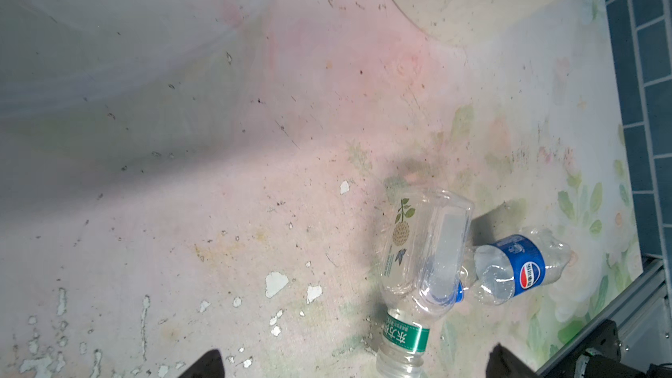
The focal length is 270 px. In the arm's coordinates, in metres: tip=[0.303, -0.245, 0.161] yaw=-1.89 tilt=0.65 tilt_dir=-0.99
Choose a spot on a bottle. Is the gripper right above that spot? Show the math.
Bottle: pixel (427, 234)
Where the gripper would land: (280, 267)
Offset right in the image ≈ 0.114 m
Offset up in the image ≈ 0.025 m
Image right, in the arm's axes = (cos(yaw), sin(yaw)) = (cos(-1.89), sin(-1.89)) = (-0.314, -0.949)
Image up, in the arm's axes = (-sin(yaw), cos(yaw)) = (0.949, -0.314)
Move = offset right * image right + offset up * image up = 0.114 * (-0.314, -0.949) + 0.025 * (0.949, -0.314) = (-0.012, -0.116) m
Target = tip + move = (0.303, -0.245) + (-0.012, -0.116) = (0.291, -0.361) m
Distance to move = sqrt((-0.012)^2 + (-0.116)^2) = 0.117 m
Lined up (within 0.02 m)? 0.117 >= 0.02, so no
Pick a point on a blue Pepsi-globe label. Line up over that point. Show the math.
Blue Pepsi-globe label: pixel (523, 254)
Where the gripper would land: (280, 267)
Offset right in the image ≈ 0.238 m
Offset up in the image ≈ 0.001 m
Image right, in the arm's axes = (cos(yaw), sin(yaw)) = (cos(-1.89), sin(-1.89)) = (-0.314, -0.949)
Image up, in the arm's axes = (-sin(yaw), cos(yaw)) = (0.949, -0.314)
Move = offset right * image right + offset up * image up = 0.238 * (-0.314, -0.949) + 0.001 * (0.949, -0.314) = (-0.074, -0.226) m
Target = tip + move = (0.303, -0.245) + (-0.074, -0.226) = (0.229, -0.471) m
Distance to move = sqrt((-0.074)^2 + (-0.226)^2) = 0.238 m
Lined up before the move (within 0.02 m)? 0.238 >= 0.02, so no
